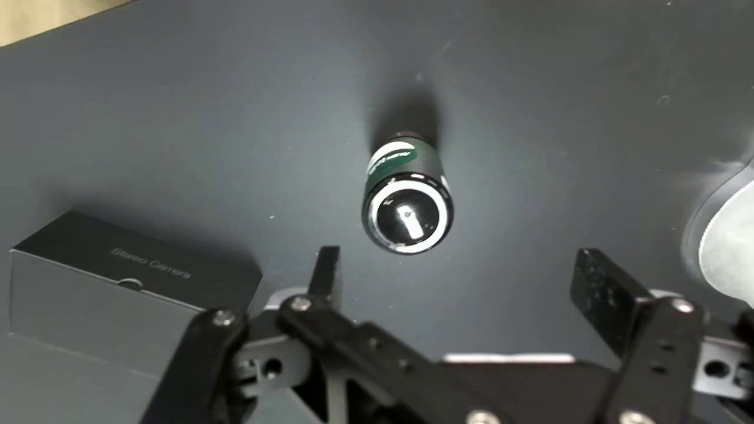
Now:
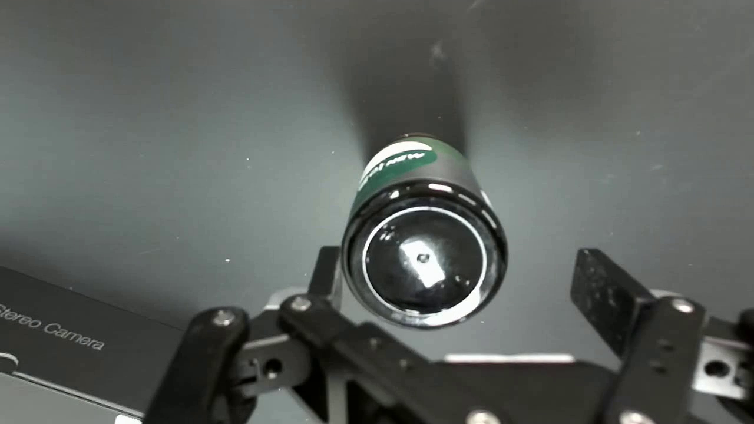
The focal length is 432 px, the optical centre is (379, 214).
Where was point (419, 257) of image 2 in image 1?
[405, 213]
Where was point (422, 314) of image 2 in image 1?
[406, 245]
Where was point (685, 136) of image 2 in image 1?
[585, 134]
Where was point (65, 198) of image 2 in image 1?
[159, 173]
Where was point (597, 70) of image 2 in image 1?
[526, 90]
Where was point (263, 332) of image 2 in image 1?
on the gripper
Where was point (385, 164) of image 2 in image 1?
[386, 158]
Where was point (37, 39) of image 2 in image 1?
[145, 65]
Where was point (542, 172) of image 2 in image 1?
[491, 158]
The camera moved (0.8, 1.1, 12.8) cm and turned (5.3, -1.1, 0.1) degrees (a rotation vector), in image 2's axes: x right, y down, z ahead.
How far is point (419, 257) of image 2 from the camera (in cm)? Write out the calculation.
Match in image 1: (405, 213)
Lens distortion: small
Corrected for the turn = (405, 213) rotated by (-5.3, 1.1, -0.1) degrees = (413, 253)
Disparity in x = 413 - 419 = -6 px, too small to triangulate
Depth ~ 16.3 cm
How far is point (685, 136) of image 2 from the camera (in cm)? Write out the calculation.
Match in image 1: (585, 134)
Lens distortion: small
Corrected for the turn = (585, 134) rotated by (-5.3, 1.1, -0.1) degrees = (592, 174)
Disparity in x = 592 - 685 = -93 px
Pixels from centre = 592 - 379 = 213 px
Depth = (focal length * move right - pixels from centre * move ahead) / disparity = (432 * 0.8 - 213 * 12.8) / (-93) = (345.6 - 2726.4) / (-93) = -2380.8 / (-93) = 25.6 cm
